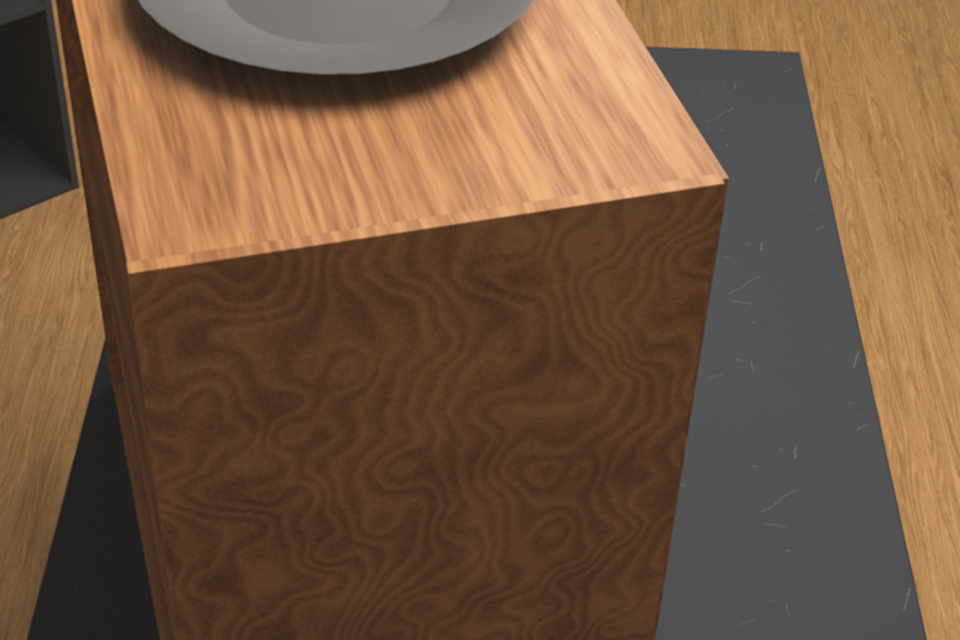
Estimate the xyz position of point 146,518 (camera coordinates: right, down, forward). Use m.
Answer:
(-0.253, 0.151, 1.332)

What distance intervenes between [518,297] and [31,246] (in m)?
1.887

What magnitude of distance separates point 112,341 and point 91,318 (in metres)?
1.052

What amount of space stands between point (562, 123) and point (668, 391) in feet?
0.473

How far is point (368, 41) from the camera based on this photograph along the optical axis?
2.753ft

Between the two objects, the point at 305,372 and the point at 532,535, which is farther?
the point at 532,535

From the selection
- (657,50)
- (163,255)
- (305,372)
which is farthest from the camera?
(657,50)

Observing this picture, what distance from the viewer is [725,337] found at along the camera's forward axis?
1518 millimetres

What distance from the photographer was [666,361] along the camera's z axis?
0.836m

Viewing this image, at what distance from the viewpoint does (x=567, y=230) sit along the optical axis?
2.503 feet

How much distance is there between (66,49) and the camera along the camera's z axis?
1.224 metres

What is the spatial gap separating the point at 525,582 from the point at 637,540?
0.206 feet

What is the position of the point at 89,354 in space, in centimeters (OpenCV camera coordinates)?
(-52.9, 4.7, 237.8)

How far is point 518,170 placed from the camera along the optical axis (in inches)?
30.45

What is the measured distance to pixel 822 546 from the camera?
4.406 feet

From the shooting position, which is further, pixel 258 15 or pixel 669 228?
pixel 258 15

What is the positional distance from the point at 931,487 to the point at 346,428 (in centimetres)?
158.3

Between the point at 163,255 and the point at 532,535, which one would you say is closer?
the point at 163,255

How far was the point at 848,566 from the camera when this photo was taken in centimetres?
132.9

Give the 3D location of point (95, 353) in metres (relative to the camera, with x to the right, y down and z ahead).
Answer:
(-0.522, 0.045, 2.380)

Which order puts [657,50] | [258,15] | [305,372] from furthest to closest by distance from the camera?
[657,50]
[258,15]
[305,372]

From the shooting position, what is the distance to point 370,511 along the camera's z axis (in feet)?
2.780

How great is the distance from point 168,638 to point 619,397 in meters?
0.532
